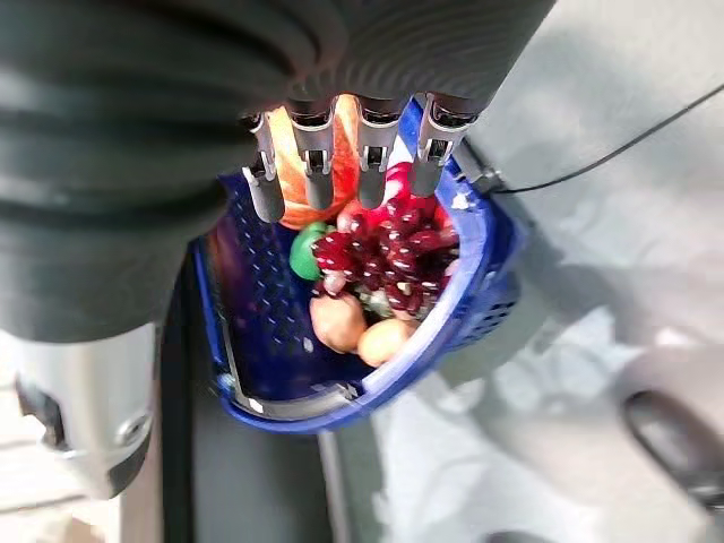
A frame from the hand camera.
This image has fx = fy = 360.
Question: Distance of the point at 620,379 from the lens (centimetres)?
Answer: 48.1 centimetres

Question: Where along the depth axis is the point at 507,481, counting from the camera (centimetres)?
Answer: 55.3 centimetres

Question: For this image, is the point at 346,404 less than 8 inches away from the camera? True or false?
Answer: false

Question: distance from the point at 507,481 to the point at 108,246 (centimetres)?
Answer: 64.7 centimetres

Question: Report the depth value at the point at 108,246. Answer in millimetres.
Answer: 52 millimetres

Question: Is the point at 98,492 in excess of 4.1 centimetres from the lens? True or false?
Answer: true

